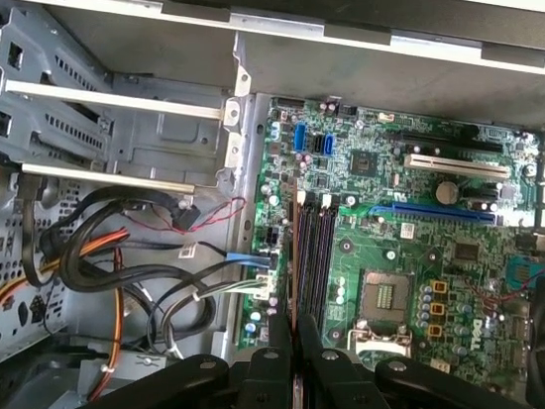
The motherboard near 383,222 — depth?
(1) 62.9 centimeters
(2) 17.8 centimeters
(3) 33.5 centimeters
3

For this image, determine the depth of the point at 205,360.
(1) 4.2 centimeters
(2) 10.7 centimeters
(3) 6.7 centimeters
2

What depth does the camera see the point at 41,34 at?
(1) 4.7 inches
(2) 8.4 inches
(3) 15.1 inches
2

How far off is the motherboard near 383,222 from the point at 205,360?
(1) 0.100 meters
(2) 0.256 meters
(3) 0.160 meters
2

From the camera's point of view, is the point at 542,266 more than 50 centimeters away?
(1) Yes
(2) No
2

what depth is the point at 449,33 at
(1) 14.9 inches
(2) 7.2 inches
2

